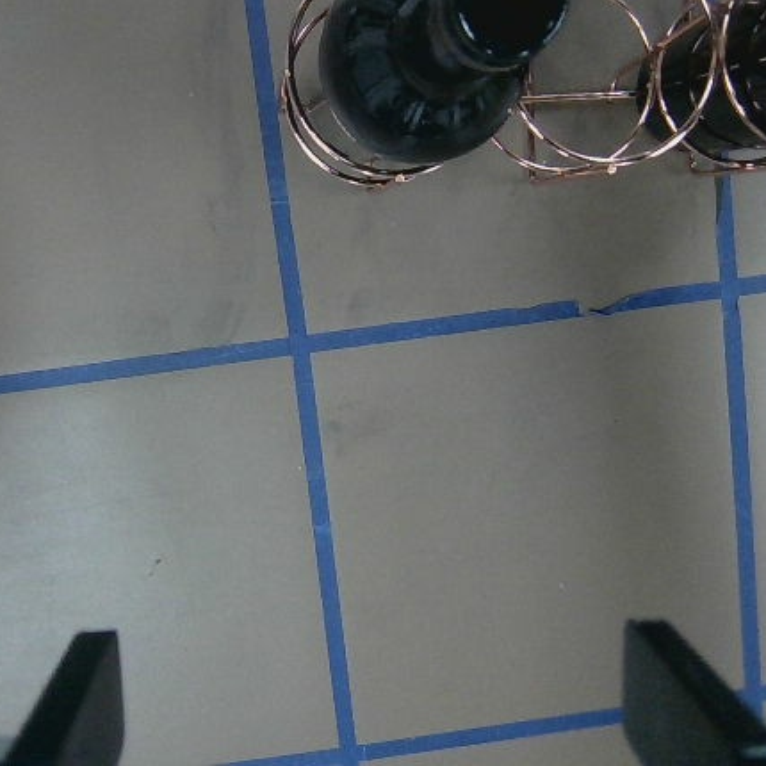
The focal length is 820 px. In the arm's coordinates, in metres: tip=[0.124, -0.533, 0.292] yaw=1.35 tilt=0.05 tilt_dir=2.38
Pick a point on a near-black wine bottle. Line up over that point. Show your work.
Near-black wine bottle: pixel (433, 34)
Spot straight below the gripper: (315, 418)
Error right in the image ≈ 0.025 m
Error up in the image ≈ 0.133 m
Image right, in the arm's axes = (cos(yaw), sin(yaw)) = (cos(1.35), sin(1.35)) = (0.219, 0.976)
Image up, in the arm's axes = (-sin(yaw), cos(yaw)) = (-0.976, 0.219)
Move = error right × image right + error up × image up = 0.025 × (0.219, 0.976) + 0.133 × (-0.976, 0.219) = (-0.124, 0.054) m
Target = tip + move = (0.124, -0.533) + (-0.124, 0.054) = (0.000, -0.479) m
Length of the move = √((-0.124)² + 0.054²) = 0.135 m
Lined up already (within 0.02 m)? 0.135 ≥ 0.02, so no
